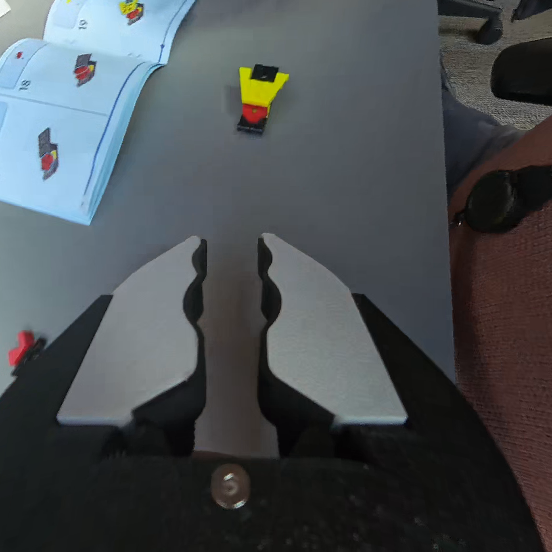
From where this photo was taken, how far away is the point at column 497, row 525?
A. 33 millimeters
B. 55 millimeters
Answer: B
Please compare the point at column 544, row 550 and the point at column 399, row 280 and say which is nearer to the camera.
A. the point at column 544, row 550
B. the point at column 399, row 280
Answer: A
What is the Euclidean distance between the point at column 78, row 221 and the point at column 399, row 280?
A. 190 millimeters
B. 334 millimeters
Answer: A
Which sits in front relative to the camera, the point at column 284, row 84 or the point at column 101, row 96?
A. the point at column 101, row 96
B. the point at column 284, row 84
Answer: A
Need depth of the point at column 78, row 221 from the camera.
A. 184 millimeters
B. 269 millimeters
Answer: A
